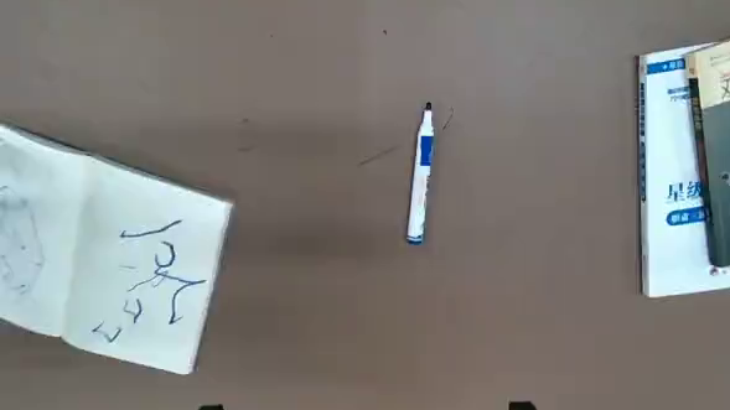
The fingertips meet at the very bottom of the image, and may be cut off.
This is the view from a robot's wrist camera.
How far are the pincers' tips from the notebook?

About 17.7 inches straight-line.

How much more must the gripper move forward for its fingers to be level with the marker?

Approx. 12.5 inches.

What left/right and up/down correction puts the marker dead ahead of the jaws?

Move 1.1 inches to the right and 2.9 inches up.

